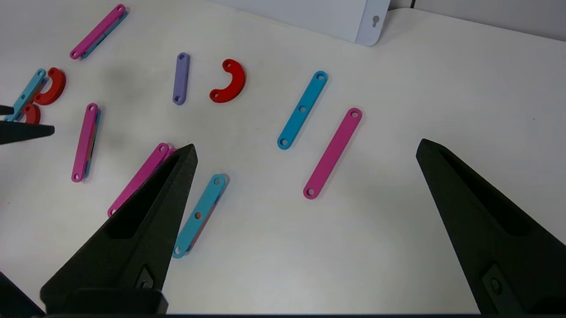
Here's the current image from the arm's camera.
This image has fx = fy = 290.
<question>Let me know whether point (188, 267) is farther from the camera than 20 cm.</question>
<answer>Yep</answer>
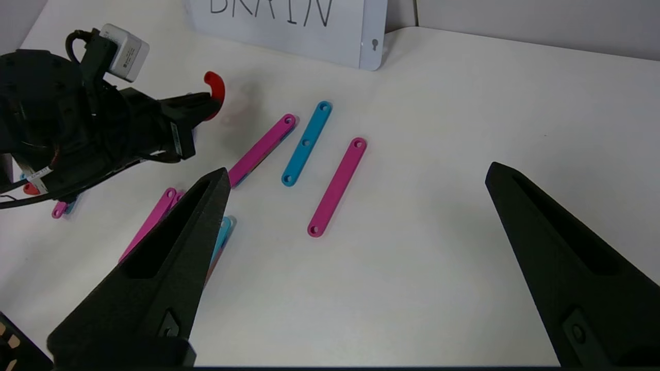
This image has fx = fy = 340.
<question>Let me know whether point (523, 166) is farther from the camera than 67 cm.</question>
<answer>Nope</answer>
